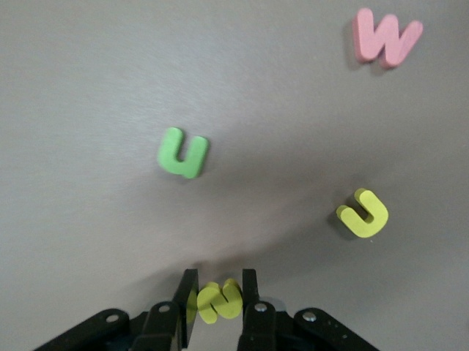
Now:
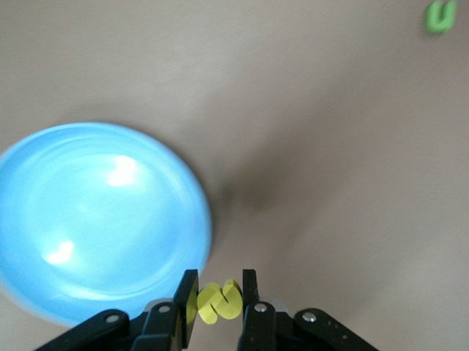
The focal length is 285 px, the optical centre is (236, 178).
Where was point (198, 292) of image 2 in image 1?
on the gripper
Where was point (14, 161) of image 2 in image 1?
out of view
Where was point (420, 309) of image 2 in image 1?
out of view
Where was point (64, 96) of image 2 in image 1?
out of view
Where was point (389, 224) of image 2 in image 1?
out of view
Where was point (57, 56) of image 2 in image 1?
out of view
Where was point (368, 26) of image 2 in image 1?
[73, 123]
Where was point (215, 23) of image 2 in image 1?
out of view
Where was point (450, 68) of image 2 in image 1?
[202, 237]
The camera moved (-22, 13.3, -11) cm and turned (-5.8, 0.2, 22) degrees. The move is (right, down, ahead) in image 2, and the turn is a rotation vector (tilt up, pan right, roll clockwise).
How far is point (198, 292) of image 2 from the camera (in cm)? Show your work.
Match in image 1: it moves with the camera, so can't triangulate
Estimated depth ≈ 15.7 cm
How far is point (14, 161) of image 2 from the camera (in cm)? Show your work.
Match in image 1: out of view, so can't triangulate
Estimated depth ≈ 23.8 cm
